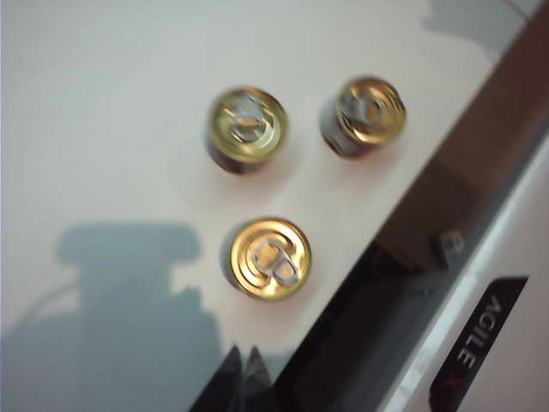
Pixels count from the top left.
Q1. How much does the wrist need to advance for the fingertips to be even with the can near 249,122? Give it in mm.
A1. 189

